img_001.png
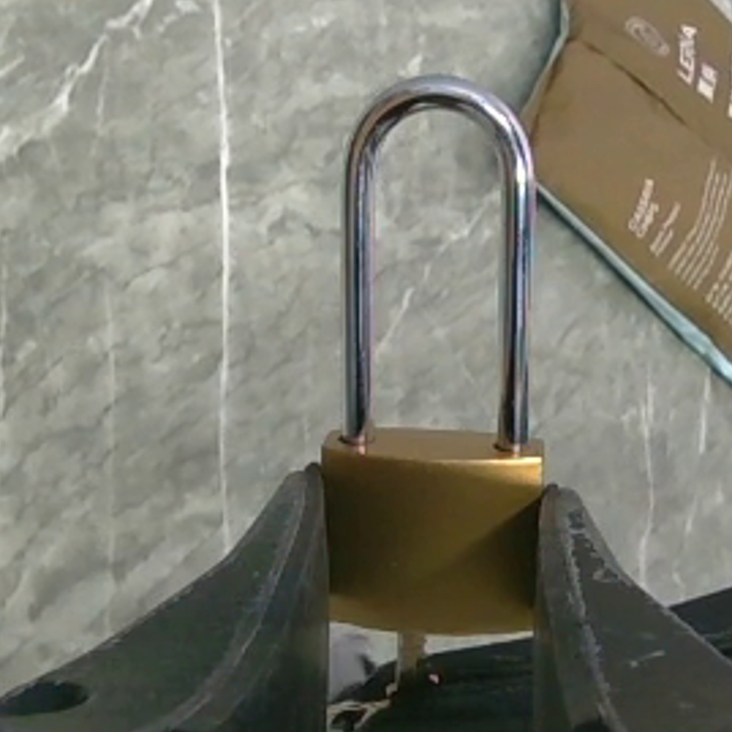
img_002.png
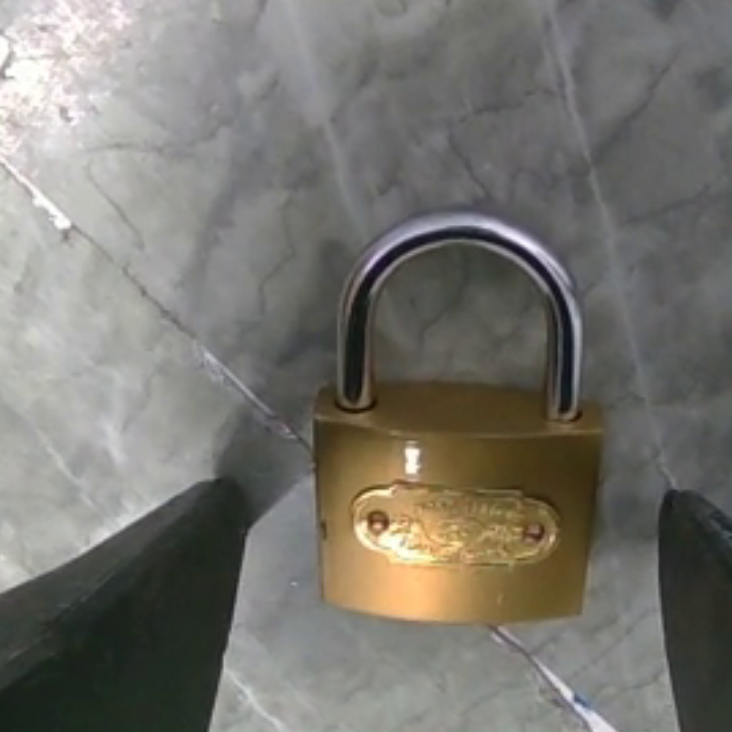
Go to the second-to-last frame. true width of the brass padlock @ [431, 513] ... 2.3 cm.
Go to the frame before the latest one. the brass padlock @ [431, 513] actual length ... 6.9 cm.
